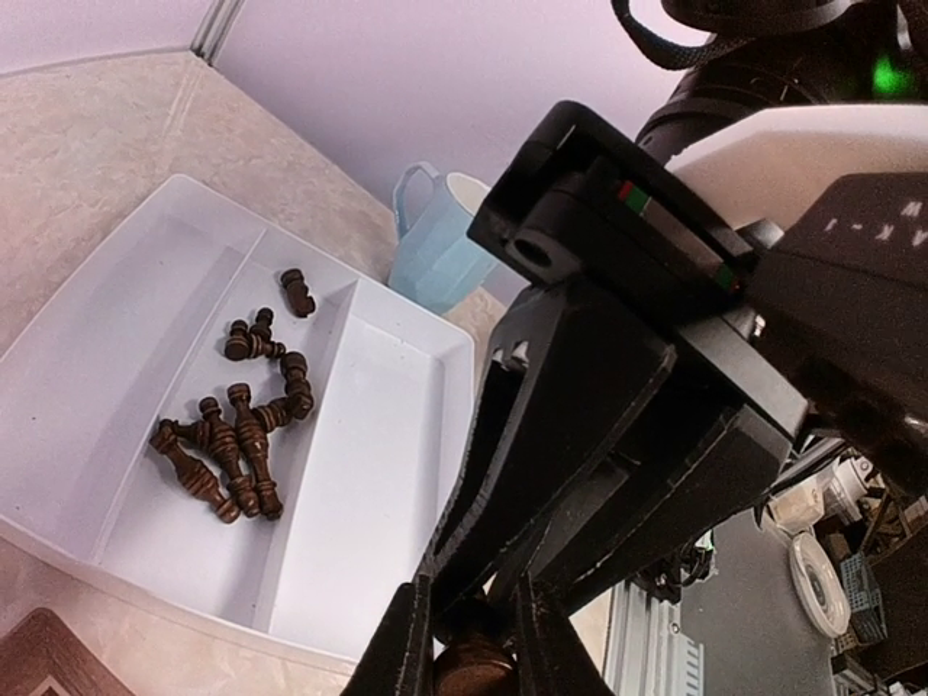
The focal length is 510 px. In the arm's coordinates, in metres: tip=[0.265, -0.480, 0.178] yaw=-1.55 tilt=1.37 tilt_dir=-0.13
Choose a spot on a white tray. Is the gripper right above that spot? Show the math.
White tray: pixel (121, 354)
Spot straight below the gripper: (471, 602)
Offset right in the image ~ -0.124 m
Offset up in the image ~ 0.148 m
Image right, in the arm's axes = (cos(yaw), sin(yaw)) = (cos(-1.55), sin(-1.55)) = (0.021, -1.000)
Image up, in the arm's axes = (-sin(yaw), cos(yaw)) = (1.000, 0.021)
Move = offset right * image right + offset up * image up = -0.124 * (0.021, -1.000) + 0.148 * (1.000, 0.021) = (0.145, 0.127) m
New position = tip + move = (0.265, -0.480) + (0.145, 0.127) = (0.410, -0.353) m
Distance to move = sqrt(0.145**2 + 0.127**2) = 0.193 m
Lined up (within 0.02 m)? 0.193 >= 0.02, so no
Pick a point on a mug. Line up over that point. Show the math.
Mug: pixel (440, 267)
Spot straight below the gripper: (471, 602)
Offset right in the image ~ 0.052 m (as if seen from straight overhead; perspective puts the point's pixel left of the landing spot)
Offset up in the image ~ 0.314 m
Image right, in the arm's axes = (cos(yaw), sin(yaw)) = (cos(-1.55), sin(-1.55)) = (0.021, -1.000)
Image up, in the arm's axes = (-sin(yaw), cos(yaw)) = (1.000, 0.021)
Move = offset right * image right + offset up * image up = 0.052 * (0.021, -1.000) + 0.314 * (1.000, 0.021) = (0.315, -0.045) m
New position = tip + move = (0.265, -0.480) + (0.315, -0.045) = (0.580, -0.525) m
Distance to move = sqrt(0.315**2 + (-0.045)**2) = 0.318 m
Lined up before moving (within 0.02 m)? 0.318 >= 0.02, so no
